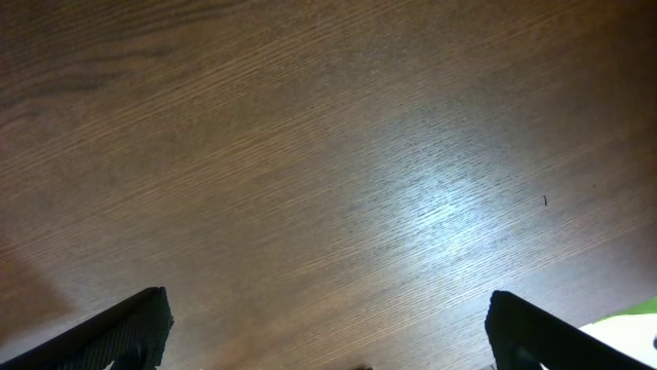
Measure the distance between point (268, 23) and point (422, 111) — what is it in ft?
0.400

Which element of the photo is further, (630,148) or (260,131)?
(630,148)

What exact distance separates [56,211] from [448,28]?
305 mm

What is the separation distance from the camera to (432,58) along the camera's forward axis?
230 mm

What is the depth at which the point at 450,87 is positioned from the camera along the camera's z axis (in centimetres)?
23.8

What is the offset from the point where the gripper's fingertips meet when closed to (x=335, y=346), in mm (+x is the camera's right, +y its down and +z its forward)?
(9, 115, 211)

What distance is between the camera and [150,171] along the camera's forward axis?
0.236m

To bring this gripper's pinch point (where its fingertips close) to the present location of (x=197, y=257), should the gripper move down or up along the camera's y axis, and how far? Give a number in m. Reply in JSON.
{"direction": "down", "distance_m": 0.023}

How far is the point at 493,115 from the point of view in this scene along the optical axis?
248mm

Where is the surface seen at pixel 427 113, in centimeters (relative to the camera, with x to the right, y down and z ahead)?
(7.4, -5.1, 24.3)

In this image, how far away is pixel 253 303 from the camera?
281 millimetres

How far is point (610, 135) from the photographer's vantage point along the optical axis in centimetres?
26.4

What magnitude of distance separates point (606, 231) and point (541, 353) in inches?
11.93

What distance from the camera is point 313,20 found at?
0.705 ft

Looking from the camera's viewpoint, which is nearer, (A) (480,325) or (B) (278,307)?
(B) (278,307)

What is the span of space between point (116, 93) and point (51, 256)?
0.137 metres

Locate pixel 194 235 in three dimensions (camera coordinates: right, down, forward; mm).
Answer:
(-101, 40, 255)

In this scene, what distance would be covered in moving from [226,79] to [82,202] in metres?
0.138

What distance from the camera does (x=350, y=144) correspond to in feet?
0.802

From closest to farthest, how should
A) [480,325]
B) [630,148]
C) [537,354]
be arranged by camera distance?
[537,354] → [630,148] → [480,325]

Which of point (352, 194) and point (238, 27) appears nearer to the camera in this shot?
point (238, 27)

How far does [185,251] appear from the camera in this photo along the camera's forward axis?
259mm

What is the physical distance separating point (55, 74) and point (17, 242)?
0.129m

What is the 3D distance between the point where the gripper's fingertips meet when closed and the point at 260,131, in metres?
0.164

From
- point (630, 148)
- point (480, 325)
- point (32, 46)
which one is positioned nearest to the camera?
point (32, 46)

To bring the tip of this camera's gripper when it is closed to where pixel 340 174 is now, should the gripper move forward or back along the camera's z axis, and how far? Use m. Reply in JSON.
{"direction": "forward", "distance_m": 0.157}

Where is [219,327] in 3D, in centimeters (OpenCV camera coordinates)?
(-9.1, 12.3, 28.5)
